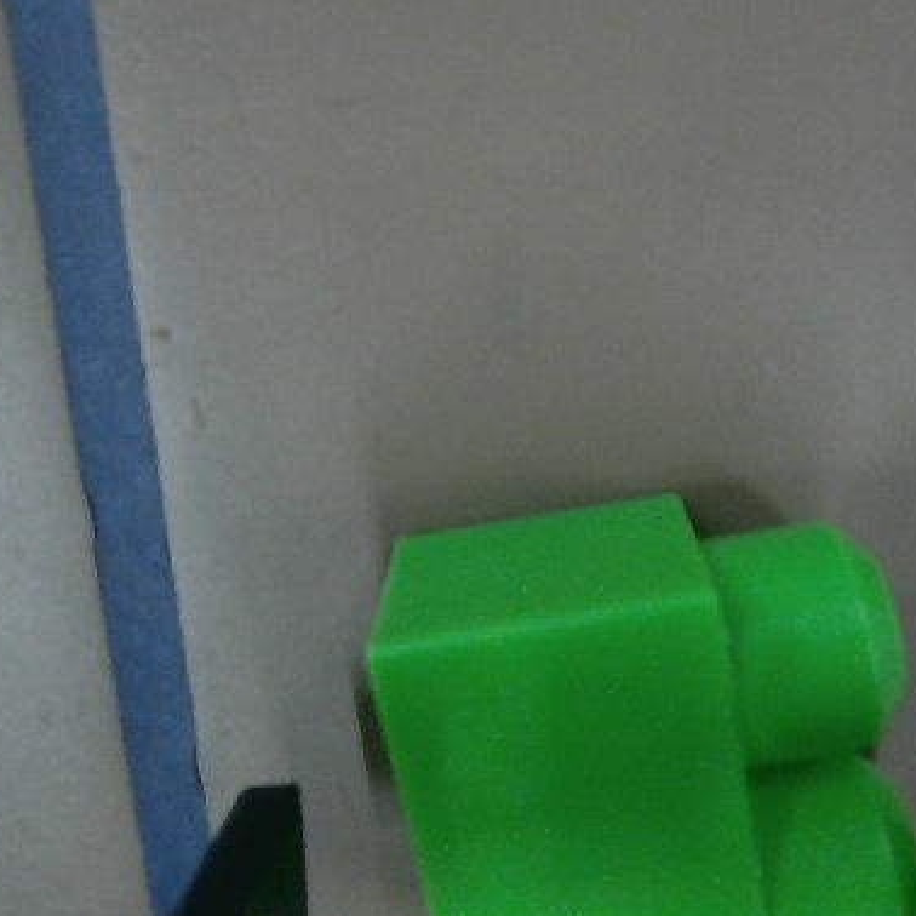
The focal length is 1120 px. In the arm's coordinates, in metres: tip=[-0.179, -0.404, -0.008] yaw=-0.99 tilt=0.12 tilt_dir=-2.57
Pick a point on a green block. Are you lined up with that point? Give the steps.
Green block: at (590, 670)
Going straight down, the gripper lands at: (635, 815)
Offset right in the picture ~ -0.007 m
Offset up in the picture ~ 0.039 m
Picture right, in the arm's axes = (cos(yaw), sin(yaw)) = (cos(-0.99), sin(-0.99)) = (0.549, -0.836)
Picture up, in the arm's axes = (-sin(yaw), cos(yaw)) = (0.836, 0.549)
Move = offset right * picture right + offset up * picture up = -0.007 * (0.549, -0.836) + 0.039 * (0.836, 0.549) = (0.029, 0.027) m
New position = tip + move = (-0.179, -0.404) + (0.029, 0.027) = (-0.150, -0.377) m
Length of the move = sqrt(0.029**2 + 0.027**2) = 0.040 m
Lined up (within 0.02 m)? 0.040 >= 0.02, so no
